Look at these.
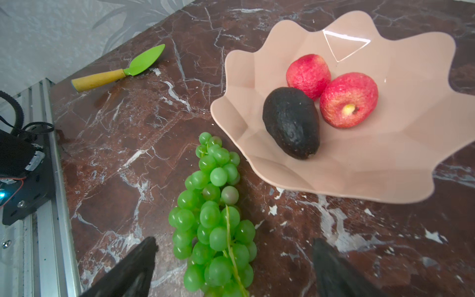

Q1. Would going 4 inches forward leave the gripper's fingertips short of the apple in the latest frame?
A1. yes

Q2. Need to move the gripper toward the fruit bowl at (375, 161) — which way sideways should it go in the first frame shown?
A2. right

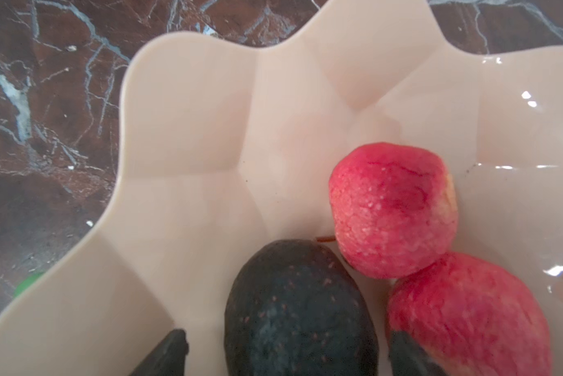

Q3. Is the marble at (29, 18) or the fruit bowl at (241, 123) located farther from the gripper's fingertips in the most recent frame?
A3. the marble

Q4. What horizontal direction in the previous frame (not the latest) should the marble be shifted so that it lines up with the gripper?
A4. right

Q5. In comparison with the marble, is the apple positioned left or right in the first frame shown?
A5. right

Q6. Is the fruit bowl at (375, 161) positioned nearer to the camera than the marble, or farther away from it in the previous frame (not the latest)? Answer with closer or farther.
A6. closer

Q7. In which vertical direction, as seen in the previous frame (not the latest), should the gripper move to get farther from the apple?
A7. down

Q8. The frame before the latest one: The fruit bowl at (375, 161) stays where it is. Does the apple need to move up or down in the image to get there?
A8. down

